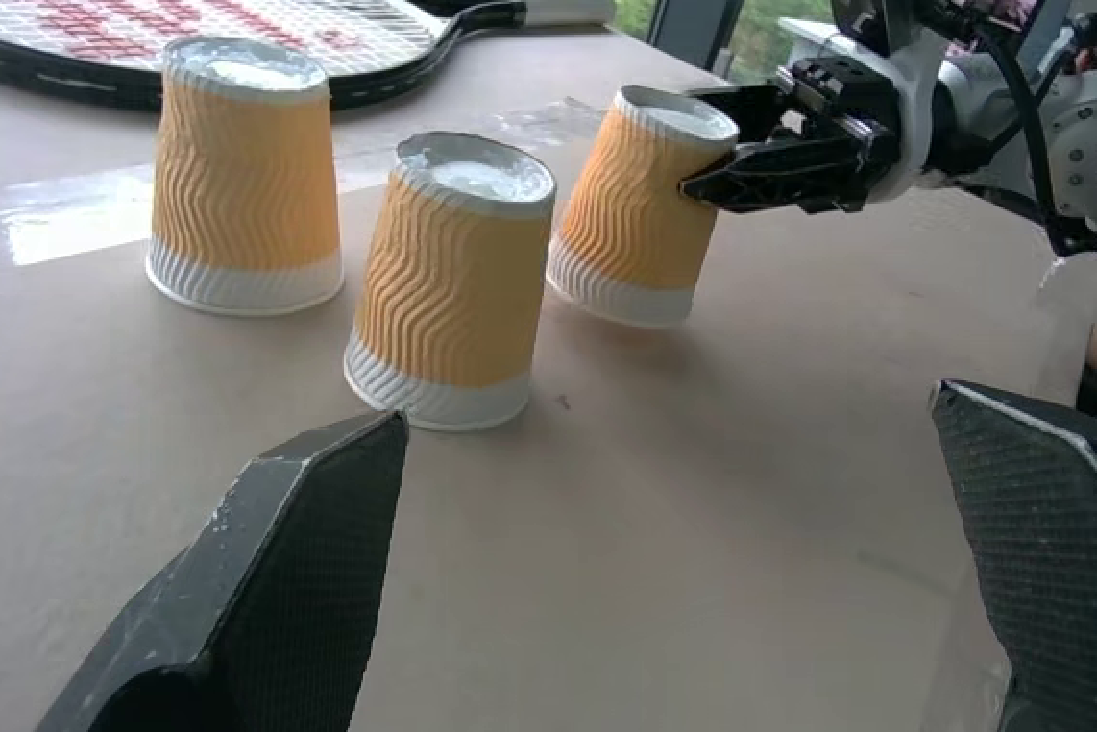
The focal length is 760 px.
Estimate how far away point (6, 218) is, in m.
0.30
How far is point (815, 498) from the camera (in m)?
0.30
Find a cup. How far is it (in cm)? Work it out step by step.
Position in the image: (244, 244)
Opposite edges: (244, 41), (244, 314)
Size in the image = 314 - 41 = 273 px
Real size ≈ 10.0 cm
Distance from the camera = focal length * real size / size in the image = 760 * 10.0 / 273 = 27.8 cm
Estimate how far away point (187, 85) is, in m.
0.25
